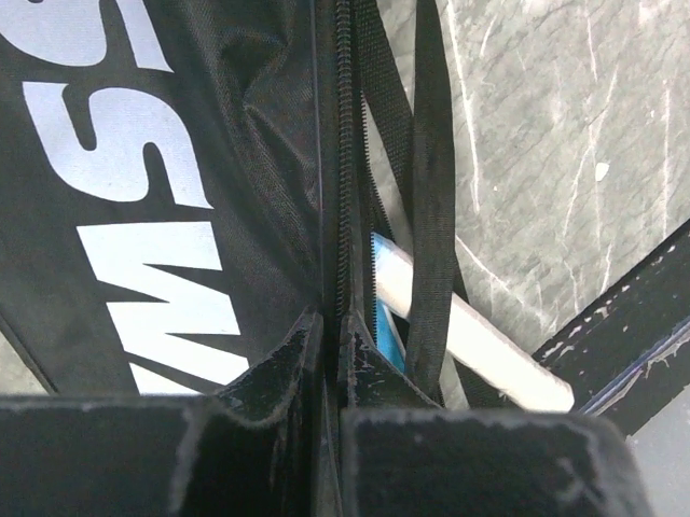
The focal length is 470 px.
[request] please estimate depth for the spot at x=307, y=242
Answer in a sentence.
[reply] I'd estimate 7.9 inches.
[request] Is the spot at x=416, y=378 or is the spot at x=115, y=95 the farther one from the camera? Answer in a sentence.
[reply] The more distant is the spot at x=416, y=378.
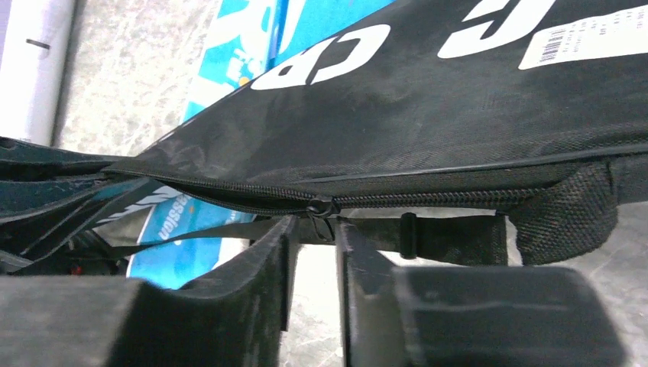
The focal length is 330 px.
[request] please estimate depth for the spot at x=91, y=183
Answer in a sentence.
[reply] I'd estimate 7.7 inches.
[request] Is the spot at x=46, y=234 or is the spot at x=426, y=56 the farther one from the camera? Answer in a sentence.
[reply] The more distant is the spot at x=46, y=234.
